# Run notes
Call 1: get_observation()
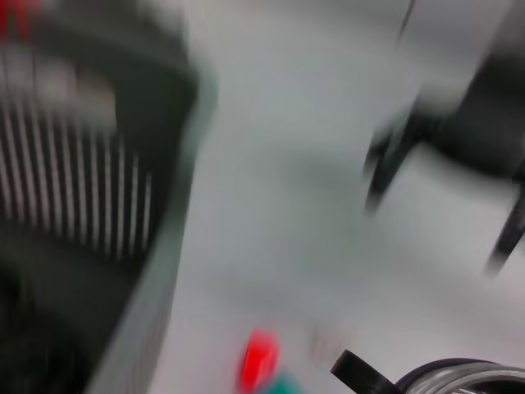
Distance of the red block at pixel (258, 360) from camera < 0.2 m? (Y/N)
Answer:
N
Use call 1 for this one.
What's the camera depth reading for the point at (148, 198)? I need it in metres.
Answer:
0.346
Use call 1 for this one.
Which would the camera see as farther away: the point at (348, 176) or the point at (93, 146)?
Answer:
point at (348, 176)
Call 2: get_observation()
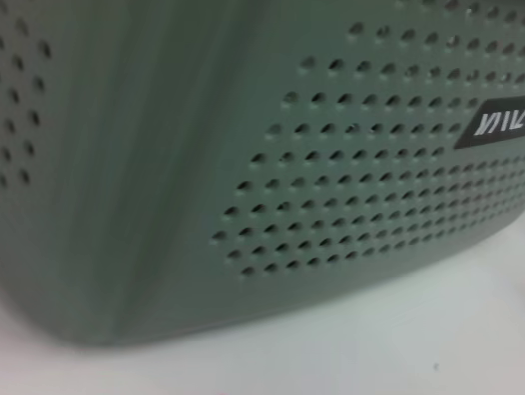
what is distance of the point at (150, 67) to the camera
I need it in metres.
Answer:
0.135
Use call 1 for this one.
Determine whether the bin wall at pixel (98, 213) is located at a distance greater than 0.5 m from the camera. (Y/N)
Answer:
N
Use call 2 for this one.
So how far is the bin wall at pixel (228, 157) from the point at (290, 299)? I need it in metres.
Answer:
0.100
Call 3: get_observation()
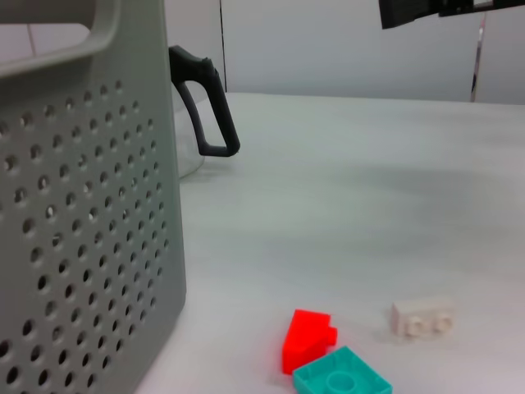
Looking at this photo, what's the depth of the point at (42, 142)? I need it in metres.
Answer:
0.156
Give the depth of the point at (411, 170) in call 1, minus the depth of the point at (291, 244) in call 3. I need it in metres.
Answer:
0.190
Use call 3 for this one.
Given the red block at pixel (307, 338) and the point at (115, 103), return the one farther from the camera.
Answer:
red block at pixel (307, 338)
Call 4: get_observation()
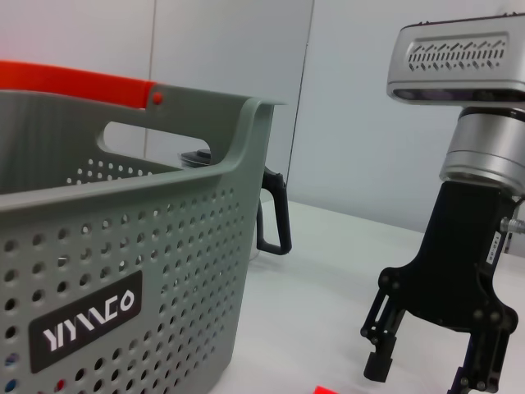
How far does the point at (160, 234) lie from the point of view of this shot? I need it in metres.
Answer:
0.230
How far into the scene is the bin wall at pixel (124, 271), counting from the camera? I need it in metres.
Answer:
0.213
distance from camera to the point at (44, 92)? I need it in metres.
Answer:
0.429
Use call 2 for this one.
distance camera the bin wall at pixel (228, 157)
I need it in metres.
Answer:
0.160
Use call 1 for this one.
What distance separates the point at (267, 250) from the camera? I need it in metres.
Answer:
0.443
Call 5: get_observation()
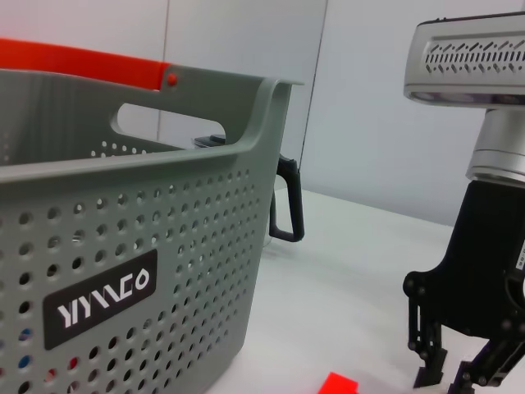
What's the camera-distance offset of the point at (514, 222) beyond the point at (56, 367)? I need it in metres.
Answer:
0.100
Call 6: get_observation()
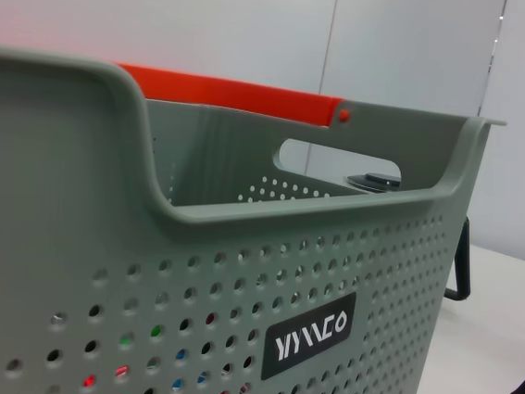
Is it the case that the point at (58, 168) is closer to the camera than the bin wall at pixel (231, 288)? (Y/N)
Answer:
Y
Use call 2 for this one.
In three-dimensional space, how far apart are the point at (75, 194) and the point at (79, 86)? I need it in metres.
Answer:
0.031
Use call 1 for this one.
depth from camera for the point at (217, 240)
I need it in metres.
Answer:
0.440
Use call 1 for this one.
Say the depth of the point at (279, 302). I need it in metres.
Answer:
0.409
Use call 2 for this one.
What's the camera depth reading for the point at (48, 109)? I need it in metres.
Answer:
0.155
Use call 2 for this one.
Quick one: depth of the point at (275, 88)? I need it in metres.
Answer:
0.151
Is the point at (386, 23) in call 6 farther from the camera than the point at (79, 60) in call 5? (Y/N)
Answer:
Y
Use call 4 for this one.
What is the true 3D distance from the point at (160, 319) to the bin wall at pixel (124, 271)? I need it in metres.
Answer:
0.044
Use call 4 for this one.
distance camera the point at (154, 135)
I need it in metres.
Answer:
0.620
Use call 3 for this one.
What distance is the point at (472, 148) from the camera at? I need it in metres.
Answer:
0.537
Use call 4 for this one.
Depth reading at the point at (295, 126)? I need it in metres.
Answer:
0.950
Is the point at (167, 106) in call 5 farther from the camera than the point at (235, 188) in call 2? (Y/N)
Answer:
Y
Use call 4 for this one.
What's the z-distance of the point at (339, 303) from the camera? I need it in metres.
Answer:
0.508
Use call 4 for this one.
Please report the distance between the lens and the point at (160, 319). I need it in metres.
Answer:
0.246
